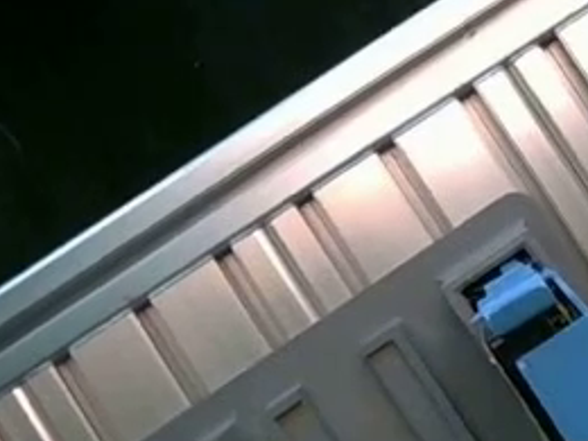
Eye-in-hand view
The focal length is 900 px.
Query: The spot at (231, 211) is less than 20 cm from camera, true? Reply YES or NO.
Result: NO
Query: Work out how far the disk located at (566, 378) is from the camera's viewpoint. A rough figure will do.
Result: 20 cm
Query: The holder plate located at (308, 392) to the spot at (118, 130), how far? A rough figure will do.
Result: 88 cm
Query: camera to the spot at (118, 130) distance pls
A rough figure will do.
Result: 119 cm
